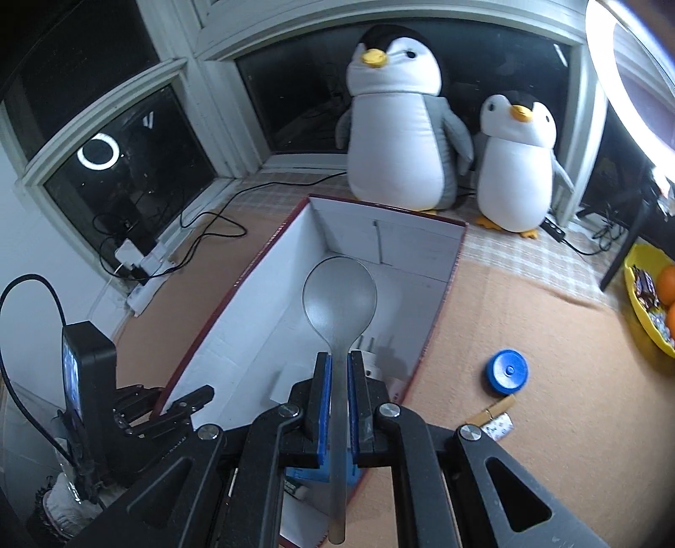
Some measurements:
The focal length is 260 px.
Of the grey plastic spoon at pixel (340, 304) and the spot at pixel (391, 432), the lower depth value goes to the spot at pixel (391, 432).
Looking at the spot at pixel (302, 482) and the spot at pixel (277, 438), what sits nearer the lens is the spot at pixel (277, 438).
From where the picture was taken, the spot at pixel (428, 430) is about 67 millimetres away.
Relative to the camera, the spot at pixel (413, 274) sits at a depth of 330 millimetres.
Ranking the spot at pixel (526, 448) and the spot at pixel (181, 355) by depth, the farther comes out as the spot at pixel (181, 355).
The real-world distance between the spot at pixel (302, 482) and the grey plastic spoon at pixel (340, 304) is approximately 208 millimetres.
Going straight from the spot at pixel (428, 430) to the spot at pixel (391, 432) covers 11 millimetres.
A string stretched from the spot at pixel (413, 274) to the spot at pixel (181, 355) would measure 357 millimetres.
